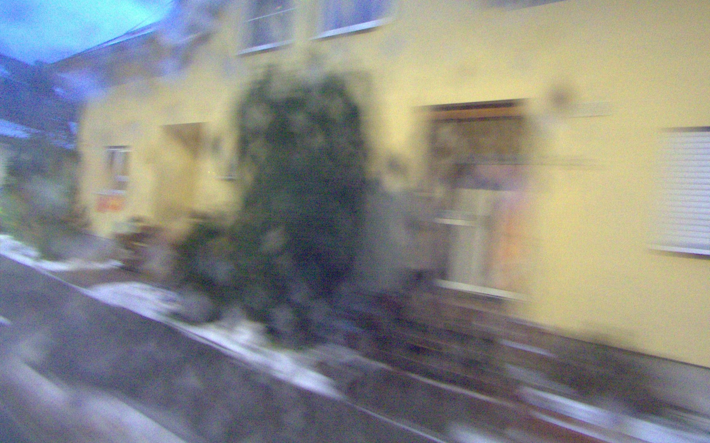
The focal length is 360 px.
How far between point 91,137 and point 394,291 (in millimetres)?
9198

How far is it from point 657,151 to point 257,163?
397 cm

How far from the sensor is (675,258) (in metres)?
3.51

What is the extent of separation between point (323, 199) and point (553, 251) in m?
2.58

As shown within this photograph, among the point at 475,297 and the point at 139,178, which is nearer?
the point at 475,297

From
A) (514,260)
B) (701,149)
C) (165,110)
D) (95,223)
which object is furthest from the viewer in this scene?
(95,223)

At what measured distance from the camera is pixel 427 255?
553 centimetres

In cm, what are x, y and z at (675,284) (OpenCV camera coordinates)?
(305, 49, 349)

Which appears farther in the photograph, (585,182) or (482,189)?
(482,189)

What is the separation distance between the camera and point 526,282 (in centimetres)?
431

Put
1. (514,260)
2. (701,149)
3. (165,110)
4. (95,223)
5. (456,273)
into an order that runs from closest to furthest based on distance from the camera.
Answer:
(701,149), (514,260), (456,273), (165,110), (95,223)

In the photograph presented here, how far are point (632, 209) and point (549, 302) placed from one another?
1.22 m

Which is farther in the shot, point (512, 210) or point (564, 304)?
point (512, 210)

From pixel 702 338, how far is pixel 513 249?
233 centimetres

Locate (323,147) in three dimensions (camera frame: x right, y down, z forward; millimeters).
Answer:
(-319, -772, 3468)

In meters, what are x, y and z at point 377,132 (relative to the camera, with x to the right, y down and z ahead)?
(0.21, -0.96, 3.67)

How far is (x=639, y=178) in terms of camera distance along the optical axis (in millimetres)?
3676

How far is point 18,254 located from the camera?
23.5ft

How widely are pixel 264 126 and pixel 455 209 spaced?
3.46 meters

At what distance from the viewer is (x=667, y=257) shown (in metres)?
3.54

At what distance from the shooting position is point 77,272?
21.8 feet

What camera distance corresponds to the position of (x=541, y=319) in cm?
400

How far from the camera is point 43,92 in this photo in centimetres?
1766
